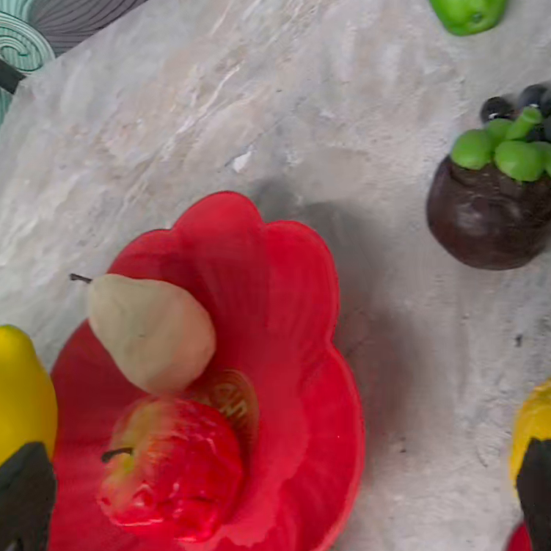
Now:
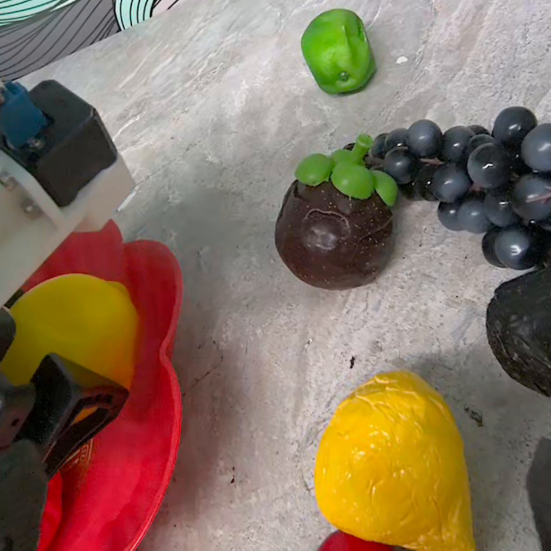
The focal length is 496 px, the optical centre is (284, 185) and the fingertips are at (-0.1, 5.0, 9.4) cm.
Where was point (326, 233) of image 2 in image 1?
[491, 218]
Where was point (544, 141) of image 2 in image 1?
out of view
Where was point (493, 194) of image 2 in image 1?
out of view
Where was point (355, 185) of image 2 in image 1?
[524, 167]
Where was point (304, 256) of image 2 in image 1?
[464, 239]
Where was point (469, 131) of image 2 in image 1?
out of view
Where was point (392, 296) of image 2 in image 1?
out of view
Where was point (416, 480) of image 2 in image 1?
out of view
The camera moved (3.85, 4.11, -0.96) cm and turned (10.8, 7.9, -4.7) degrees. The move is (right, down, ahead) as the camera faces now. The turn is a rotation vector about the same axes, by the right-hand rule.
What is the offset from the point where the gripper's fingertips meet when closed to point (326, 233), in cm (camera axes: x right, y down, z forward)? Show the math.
Same point in image 1: (491, 218)
Lens distortion: small
Without the rotation = (491, 218) rotated by (-10.8, -7.9, 4.7) degrees = (413, 325)
Disparity in y = 325 − 233 = 92 px
Pixels from centre = 325 − 185 = 140 px
Depth = (focal length × move down − pixels from centre × move ahead) / disparity = (496 × 4.11 − 140 × (-0.96)) / 92 = (2038.56 − (-134.4)) / 92 = 2172.96 / 92 = 23.6 cm
Right of the camera ≈ 2.0 cm
Down from the camera ≈ 2.1 cm
Offset = (right, down, depth) − fingertips = (2.0, 2.1, 23.6) − (-0.1, 5.0, 9.4) = (2.1, -2.9, 14.2) cm
Between the fingers? no
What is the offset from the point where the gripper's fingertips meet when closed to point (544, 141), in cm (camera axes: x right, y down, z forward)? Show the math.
Same point in image 1: out of view, so can't triangulate
Depth ≈ 19.7 cm
Right of the camera = (x − centre x) × depth / focal length = (544 − 284) × 19.7 / 496 = 10.3 cm
Down from the camera = (y − centre y) × depth / focal length = (141 − 185) × 19.7 / 496 = -1.7 cm
Offset = (right, down, depth) − fingertips = (10.3, -1.7, 19.7) − (-0.1, 5.0, 9.4) = (10.4, -6.7, 10.3) cm
Between the fingers? no
